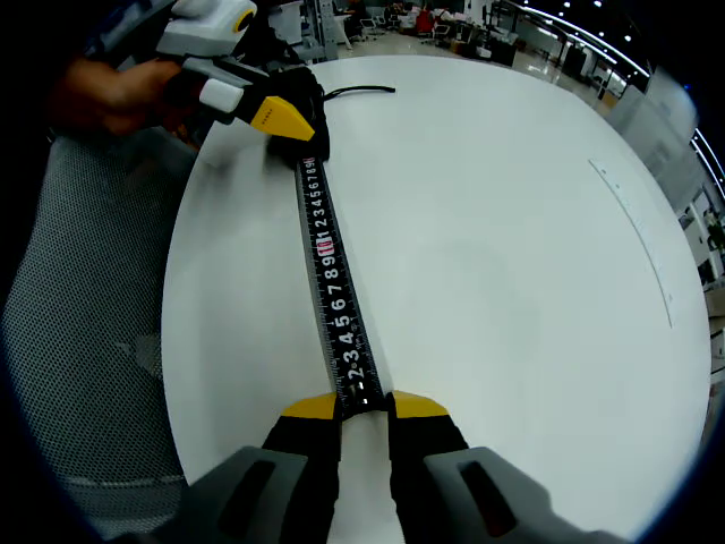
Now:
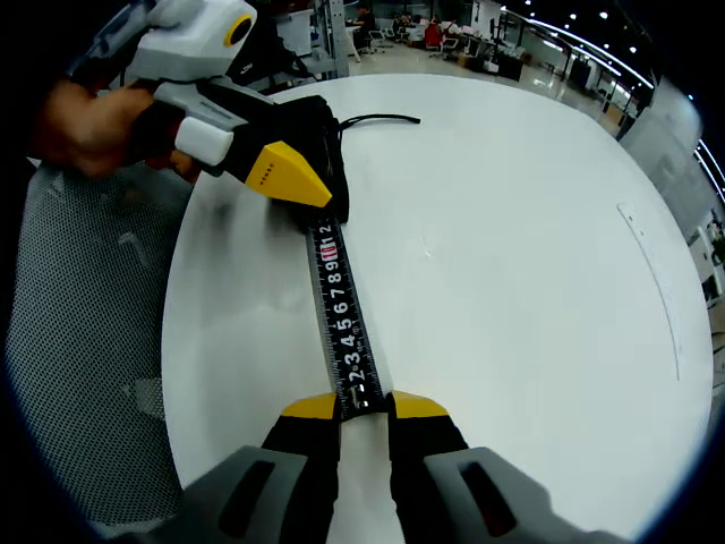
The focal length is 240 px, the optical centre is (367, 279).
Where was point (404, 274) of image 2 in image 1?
[377, 197]
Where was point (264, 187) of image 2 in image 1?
[265, 126]
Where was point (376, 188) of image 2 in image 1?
[356, 140]
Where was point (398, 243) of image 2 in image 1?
[372, 176]
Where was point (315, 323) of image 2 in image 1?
[300, 235]
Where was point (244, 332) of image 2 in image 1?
[239, 250]
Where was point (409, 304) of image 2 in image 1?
[380, 218]
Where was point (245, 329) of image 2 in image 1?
[240, 247]
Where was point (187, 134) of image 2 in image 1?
[209, 91]
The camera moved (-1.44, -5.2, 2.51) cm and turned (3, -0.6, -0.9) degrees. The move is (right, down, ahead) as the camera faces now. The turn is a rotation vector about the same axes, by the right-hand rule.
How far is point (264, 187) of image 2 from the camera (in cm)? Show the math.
Same point in image 1: (265, 126)
Lens distortion: too large to triangulate
Depth by eye ≈ 11.8 cm
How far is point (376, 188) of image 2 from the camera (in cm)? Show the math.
Same point in image 1: (356, 140)
Lens distortion: too large to triangulate
Depth by eye ≈ 19.8 cm
